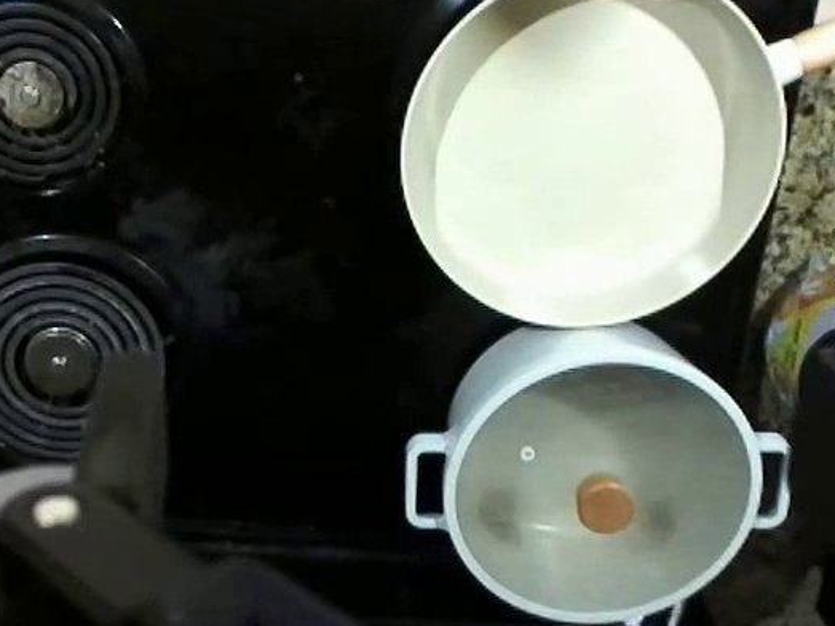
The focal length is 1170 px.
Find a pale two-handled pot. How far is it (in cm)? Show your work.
Pixel: (602, 447)
Opposite edges: (467, 374), (711, 577)
Size in the image = √((711 - 467)² + (577 - 374)²) = 317 px
True size ≈ 25.6 cm
Distance from the camera = focal length × true size / size in the image = 1170 × 25.6 / 317 = 94.5 cm
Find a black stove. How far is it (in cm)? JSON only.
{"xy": [149, 32], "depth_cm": 92.0}
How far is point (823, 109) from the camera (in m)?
0.98
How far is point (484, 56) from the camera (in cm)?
90.7
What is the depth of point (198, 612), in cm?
9.3
